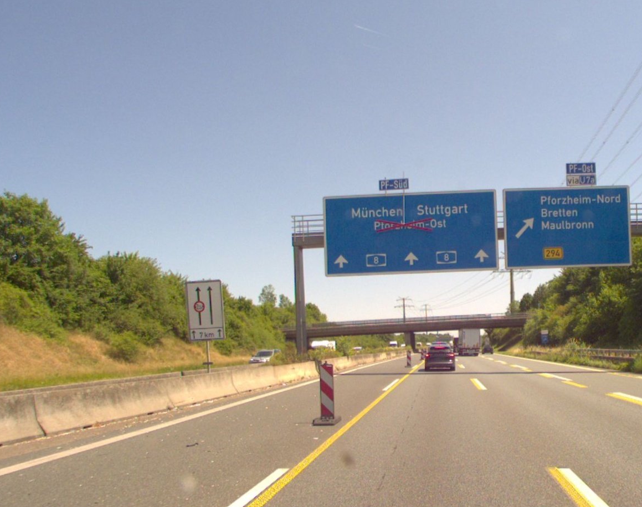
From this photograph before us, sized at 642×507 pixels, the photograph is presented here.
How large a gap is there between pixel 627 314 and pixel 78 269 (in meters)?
53.3

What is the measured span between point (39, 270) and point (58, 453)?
51243 millimetres

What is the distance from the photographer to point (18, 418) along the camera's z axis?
34.0ft

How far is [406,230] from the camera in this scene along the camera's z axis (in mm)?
28924

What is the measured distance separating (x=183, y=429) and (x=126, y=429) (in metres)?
1.18

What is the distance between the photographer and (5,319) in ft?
165

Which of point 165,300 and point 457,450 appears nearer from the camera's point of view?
point 457,450

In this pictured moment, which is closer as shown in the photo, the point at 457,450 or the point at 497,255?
the point at 457,450

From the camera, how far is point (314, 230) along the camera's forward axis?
3142 cm

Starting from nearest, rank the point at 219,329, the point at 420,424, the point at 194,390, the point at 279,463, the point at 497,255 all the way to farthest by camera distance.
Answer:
1. the point at 279,463
2. the point at 420,424
3. the point at 194,390
4. the point at 219,329
5. the point at 497,255

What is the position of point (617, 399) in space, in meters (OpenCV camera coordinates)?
(8.03, 3.79, 12.88)

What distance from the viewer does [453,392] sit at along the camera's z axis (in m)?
16.2

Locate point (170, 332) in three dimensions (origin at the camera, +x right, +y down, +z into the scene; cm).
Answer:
(-1834, 1036, 7414)

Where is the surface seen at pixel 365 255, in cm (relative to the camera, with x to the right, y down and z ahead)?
(260, 9, 2918)

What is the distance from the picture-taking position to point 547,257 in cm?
2700

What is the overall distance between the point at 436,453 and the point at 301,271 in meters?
23.4

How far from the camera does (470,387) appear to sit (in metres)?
18.1

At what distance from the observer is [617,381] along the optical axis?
19.0 m

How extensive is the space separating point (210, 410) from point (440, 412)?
589 centimetres

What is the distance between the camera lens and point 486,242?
1097 inches

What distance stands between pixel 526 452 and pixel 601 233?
77.3 ft

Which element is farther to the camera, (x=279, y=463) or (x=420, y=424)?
(x=420, y=424)

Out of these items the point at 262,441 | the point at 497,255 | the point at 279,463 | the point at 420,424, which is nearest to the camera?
the point at 279,463
